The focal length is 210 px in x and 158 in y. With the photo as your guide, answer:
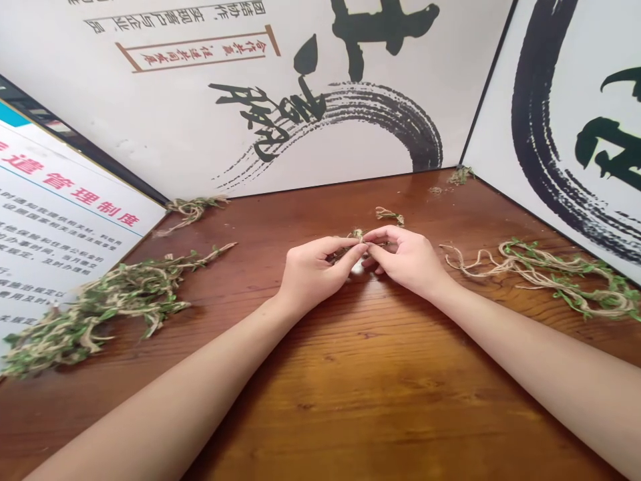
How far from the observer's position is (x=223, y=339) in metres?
0.233

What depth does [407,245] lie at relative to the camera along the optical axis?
23.6 centimetres

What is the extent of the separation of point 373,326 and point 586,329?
0.779 feet

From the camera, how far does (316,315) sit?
28.0 cm

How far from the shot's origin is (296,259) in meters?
0.240

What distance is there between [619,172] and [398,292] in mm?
320

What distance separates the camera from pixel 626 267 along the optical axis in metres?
0.187

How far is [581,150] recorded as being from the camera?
20.2cm

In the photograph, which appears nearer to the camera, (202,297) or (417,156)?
(202,297)

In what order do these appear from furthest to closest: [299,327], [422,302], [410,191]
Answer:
[410,191]
[299,327]
[422,302]

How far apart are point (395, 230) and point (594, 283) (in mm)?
281

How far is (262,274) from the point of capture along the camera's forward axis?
352 mm

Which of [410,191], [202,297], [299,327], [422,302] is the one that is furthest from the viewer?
[410,191]

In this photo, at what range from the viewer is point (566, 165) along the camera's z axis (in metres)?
0.224

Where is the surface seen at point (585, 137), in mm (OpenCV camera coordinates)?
(324, -170, 194)

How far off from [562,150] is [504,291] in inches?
10.68

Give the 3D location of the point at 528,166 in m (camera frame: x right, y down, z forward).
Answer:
(0.339, -0.162, 0.279)

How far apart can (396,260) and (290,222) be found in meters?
0.264

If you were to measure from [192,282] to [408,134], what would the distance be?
53.4 cm

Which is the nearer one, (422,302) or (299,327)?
(422,302)

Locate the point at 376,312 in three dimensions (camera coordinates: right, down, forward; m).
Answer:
(0.072, 0.122, 0.259)

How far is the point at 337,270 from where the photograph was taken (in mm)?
247
